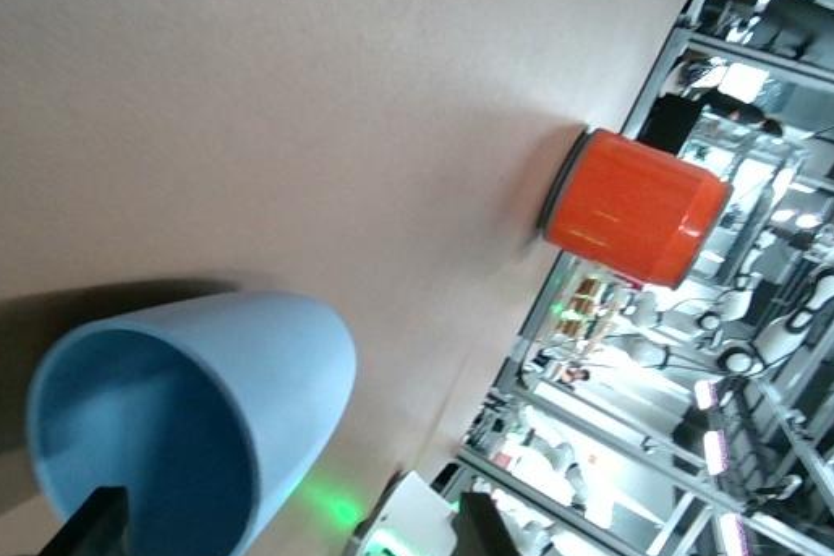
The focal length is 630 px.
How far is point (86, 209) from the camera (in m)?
0.168
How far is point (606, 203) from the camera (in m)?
0.853
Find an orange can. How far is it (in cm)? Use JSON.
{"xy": [632, 208], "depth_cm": 84.1}
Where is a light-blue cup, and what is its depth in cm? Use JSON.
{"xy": [204, 402], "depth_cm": 23.1}
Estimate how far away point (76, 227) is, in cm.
16.8
